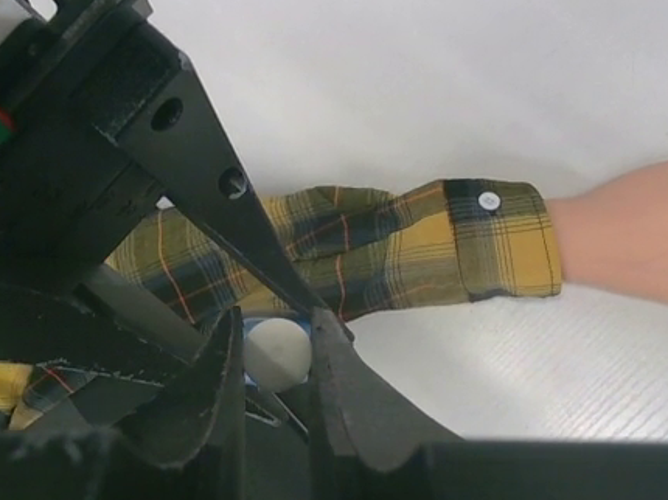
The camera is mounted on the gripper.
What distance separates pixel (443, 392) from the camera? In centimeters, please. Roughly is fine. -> Approximately 40 centimeters
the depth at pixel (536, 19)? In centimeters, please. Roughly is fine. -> Approximately 43 centimeters
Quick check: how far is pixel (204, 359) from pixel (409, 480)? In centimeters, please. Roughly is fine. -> Approximately 7 centimeters
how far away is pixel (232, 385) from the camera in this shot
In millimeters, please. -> Approximately 96 millimeters
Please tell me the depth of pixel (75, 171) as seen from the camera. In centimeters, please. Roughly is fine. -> Approximately 13 centimeters
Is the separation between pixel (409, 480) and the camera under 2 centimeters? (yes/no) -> No
